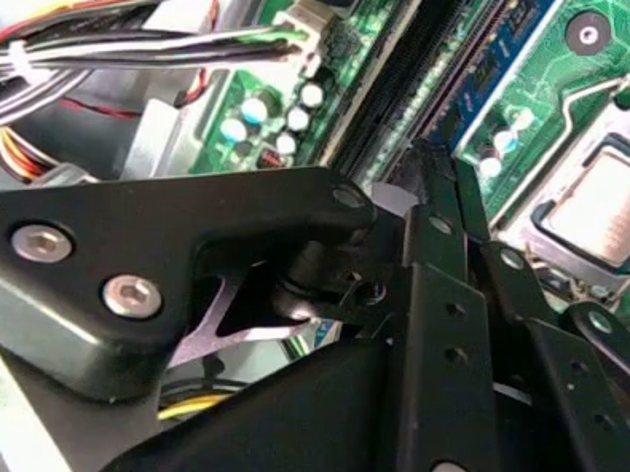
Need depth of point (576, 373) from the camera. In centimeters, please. 9.2
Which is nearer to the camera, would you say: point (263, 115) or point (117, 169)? point (263, 115)
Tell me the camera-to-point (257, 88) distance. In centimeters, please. 18.8
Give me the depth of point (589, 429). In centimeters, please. 8.1
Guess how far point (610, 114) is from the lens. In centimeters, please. 16.7
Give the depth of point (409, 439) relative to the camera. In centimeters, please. 7.0
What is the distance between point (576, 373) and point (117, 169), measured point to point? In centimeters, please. 18.6
